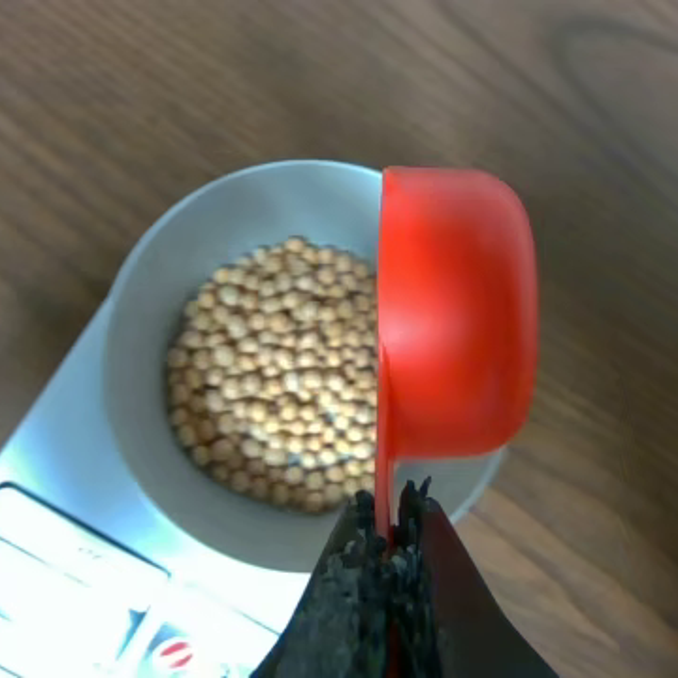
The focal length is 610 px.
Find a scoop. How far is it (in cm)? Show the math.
Position in the image: (456, 238)
Edge pixels: (378, 349), (535, 350)
Apparent size = √((535 − 378)² + (350 − 349)²) = 157 px
True size ≈ 2.6 cm
Distance = focal length × true size ÷ apparent size = 610 × 2.6 ÷ 157 = 10.1 cm
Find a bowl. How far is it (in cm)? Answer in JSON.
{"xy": [313, 198], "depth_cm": 19.2}
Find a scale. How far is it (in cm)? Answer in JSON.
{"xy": [66, 586], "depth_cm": 21.1}
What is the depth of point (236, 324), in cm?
20.0
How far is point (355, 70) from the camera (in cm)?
28.1
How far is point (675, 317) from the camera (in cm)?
29.2
